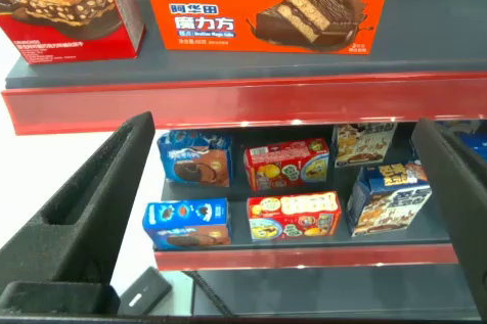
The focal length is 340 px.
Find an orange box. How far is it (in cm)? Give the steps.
Pixel: (267, 3)
Edges: (152, 6), (383, 6)
Apparent span = 383 − 152 = 231 px
True span ≈ 15.1 cm
Distance from the camera = focal length × true span ÷ apparent span = 340 × 15.1 ÷ 231 = 22.2 cm
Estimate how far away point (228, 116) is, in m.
0.258
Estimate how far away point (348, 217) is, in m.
0.579
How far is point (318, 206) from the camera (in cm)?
53.7
